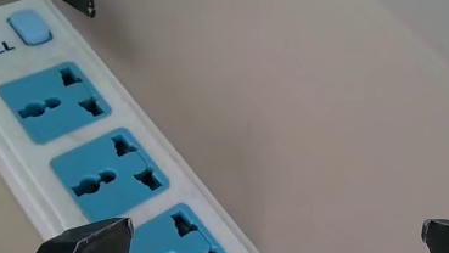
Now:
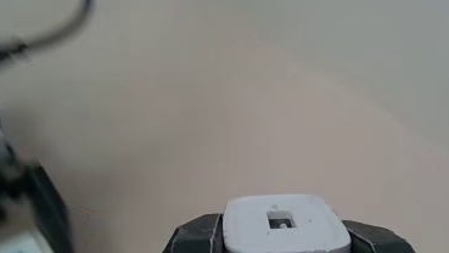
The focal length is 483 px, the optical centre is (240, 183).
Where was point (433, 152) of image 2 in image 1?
[413, 56]
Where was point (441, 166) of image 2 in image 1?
[419, 69]
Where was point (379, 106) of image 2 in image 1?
[368, 6]
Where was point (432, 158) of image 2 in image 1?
[412, 61]
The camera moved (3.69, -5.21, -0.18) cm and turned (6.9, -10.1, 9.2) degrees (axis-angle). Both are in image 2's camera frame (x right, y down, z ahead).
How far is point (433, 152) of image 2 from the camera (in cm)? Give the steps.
Match in image 1: (413, 56)
Lens distortion: small
Corrected for the turn = (413, 56) rotated by (-6.9, 10.1, -9.2) degrees = (490, 75)
Parallax in y = 75 − 152 = -77 px
Pixels from centre = 75 − 183 = -108 px
Depth = (focal length × move down − pixels from centre × move ahead) ÷ parallax = (483 × (-5.21) − (-108) × (-0.18)) ÷ (-77) = (-2516.43 − 19.44) ÷ (-77) = -2535.87 ÷ (-77) = 32.9 cm
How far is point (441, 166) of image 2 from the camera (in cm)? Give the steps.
Match in image 1: (419, 69)
Lens distortion: small
Corrected for the turn = (419, 69) rotated by (-6.9, 10.1, -9.2) degrees = (499, 87)
Parallax in y = 87 − 166 = -79 px
Pixels from centre = 87 − 183 = -96 px
Depth = (focal length × move down − pixels from centre × move ahead) ÷ parallax = (483 × (-5.21) − (-96) × (-0.18)) ÷ (-79) = (-2516.43 − 17.28) ÷ (-79) = -2533.71 ÷ (-79) = 32.1 cm
